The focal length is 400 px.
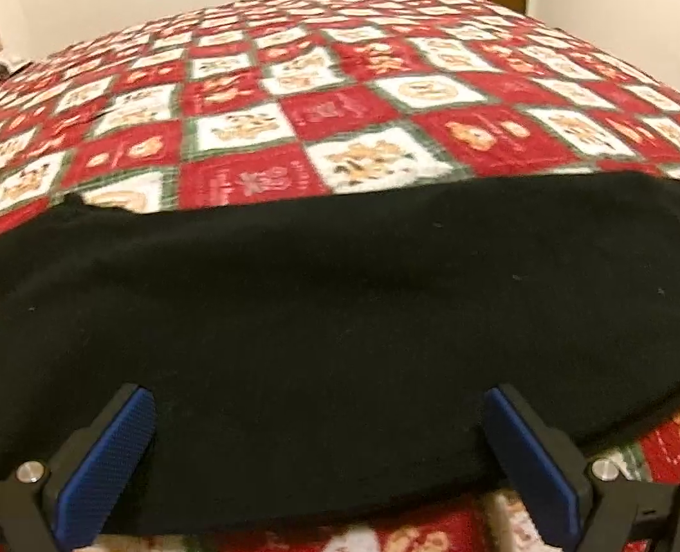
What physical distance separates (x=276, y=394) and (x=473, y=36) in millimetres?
605

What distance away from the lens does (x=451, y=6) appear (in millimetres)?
749

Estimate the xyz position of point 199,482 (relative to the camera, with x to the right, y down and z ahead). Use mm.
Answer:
(-42, 63, 103)

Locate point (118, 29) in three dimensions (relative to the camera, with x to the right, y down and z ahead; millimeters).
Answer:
(-1152, -1316, 1543)

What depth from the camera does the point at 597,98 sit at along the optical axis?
13.79 inches

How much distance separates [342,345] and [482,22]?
761 millimetres

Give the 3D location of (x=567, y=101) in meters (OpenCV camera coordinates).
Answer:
(0.235, -0.177, 0.325)

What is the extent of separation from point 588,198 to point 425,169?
0.099 m

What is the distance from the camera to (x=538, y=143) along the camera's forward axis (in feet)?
0.804

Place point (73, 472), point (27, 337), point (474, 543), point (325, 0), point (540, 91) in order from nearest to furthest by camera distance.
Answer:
point (73, 472) < point (474, 543) < point (27, 337) < point (540, 91) < point (325, 0)

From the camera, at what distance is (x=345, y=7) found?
2.465 feet

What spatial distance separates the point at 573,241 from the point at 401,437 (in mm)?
124

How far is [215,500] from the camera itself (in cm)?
10.0

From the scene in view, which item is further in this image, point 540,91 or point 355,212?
point 540,91

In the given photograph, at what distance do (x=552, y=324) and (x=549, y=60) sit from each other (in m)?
0.507

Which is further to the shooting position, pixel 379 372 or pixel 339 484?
pixel 379 372

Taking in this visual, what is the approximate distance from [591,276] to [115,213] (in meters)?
0.233

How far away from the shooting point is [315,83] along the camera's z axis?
360 mm

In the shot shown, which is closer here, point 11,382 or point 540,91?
point 11,382

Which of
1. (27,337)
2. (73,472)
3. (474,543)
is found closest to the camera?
(73,472)

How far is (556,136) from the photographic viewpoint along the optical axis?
255mm

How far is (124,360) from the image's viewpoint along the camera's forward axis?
0.408 ft

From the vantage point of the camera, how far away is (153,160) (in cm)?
25.0
